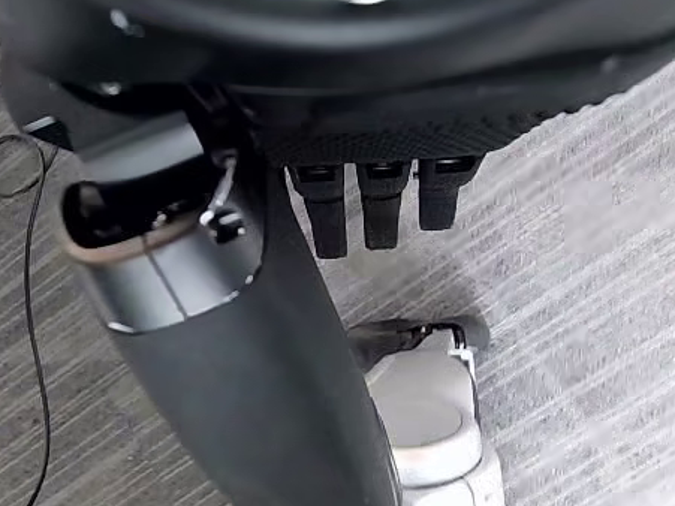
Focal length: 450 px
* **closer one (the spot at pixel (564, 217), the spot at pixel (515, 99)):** The spot at pixel (515, 99)
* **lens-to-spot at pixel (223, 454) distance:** 7.9 centimetres
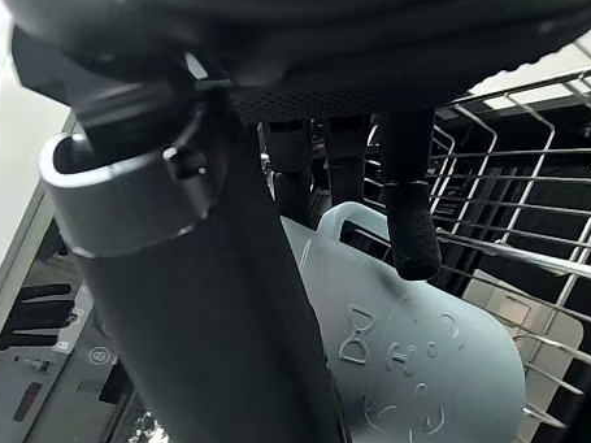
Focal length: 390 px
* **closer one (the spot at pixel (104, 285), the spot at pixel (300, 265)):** The spot at pixel (104, 285)
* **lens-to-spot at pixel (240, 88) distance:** 6.2 centimetres
